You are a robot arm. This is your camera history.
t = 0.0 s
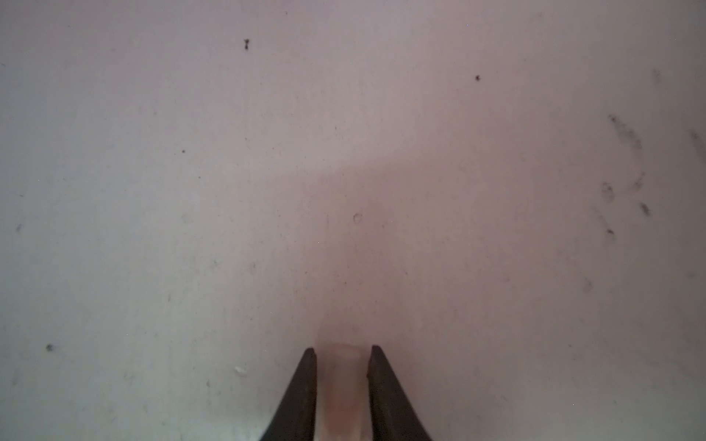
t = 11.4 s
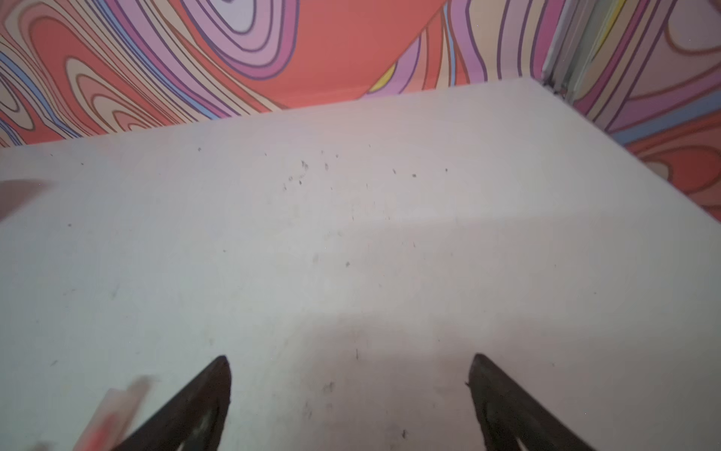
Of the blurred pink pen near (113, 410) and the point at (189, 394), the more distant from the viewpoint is the blurred pink pen near (113, 410).
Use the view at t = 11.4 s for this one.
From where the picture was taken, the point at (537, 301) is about fifteen centimetres away.
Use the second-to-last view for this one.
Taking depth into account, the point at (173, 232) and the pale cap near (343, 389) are ten centimetres apart.
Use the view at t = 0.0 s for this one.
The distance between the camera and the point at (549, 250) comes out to ten centimetres.
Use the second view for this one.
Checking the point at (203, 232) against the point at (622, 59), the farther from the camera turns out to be the point at (622, 59).
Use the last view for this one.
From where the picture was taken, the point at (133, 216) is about twenty-seven centimetres away.
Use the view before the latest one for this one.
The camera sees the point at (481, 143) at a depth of eleven centimetres.
